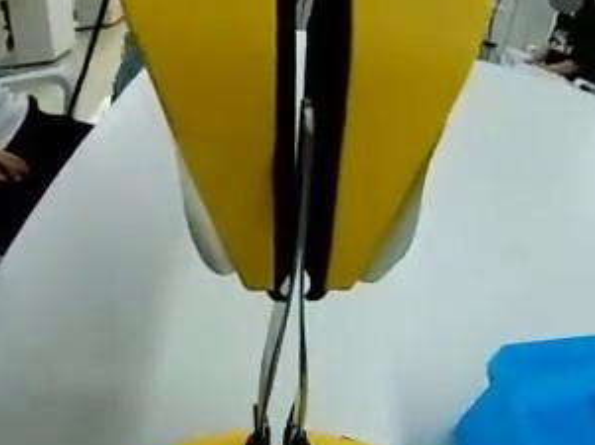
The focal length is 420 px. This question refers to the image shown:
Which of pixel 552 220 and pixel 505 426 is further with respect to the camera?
pixel 552 220

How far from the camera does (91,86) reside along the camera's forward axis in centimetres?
224.9

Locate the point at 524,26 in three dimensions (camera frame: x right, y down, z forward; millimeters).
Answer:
(1407, -1227, 2110)

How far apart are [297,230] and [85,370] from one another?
16.2 cm

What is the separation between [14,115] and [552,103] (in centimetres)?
100.6

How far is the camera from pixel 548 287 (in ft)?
0.788

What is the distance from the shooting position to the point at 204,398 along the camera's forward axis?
0.166 m

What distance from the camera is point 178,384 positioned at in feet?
0.557

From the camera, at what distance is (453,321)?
0.699 ft

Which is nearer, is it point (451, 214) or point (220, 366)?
point (220, 366)

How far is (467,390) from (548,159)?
1.050 ft

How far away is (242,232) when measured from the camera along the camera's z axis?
0.050m

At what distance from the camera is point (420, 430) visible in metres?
0.162

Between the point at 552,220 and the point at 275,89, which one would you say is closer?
the point at 275,89

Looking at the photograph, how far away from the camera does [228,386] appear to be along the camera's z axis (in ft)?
0.564

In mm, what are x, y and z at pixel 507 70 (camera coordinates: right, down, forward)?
(383, -282, 662)

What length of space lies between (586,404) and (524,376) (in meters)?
0.072

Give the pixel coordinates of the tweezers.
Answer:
(283, 366)
